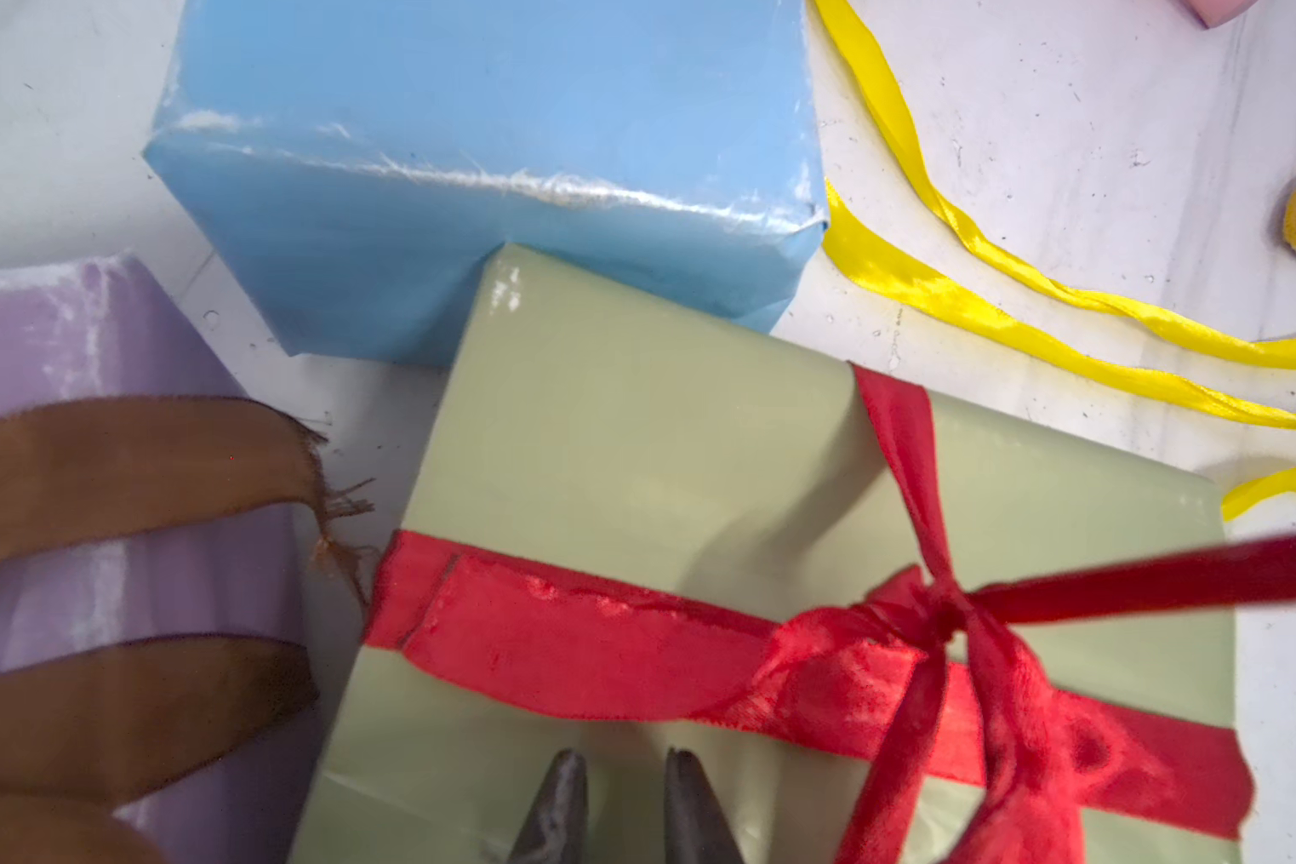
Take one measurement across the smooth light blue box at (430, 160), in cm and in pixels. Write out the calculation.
Real size ~ 12.7 cm
Edges: (148, 160), (819, 160)
Size in the image = 819 - 148 = 671 px
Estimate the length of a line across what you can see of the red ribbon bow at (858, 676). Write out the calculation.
Real size ~ 16.8 cm
Edges: (381, 566), (1244, 766)
Size in the image = sqrt((1244 - 381)**2 + (766 - 566)**2) = 886 px
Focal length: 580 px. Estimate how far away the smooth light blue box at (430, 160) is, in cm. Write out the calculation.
Depth = focal length * real size / size in the image = 580 * 12.7 / 671 = 11.0 cm
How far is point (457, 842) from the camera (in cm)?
9.0
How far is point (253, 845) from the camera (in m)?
0.100
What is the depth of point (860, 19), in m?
0.238
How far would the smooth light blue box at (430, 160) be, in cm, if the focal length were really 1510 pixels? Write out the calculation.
Depth = focal length * real size / size in the image = 1510 * 12.7 / 671 = 28.6 cm
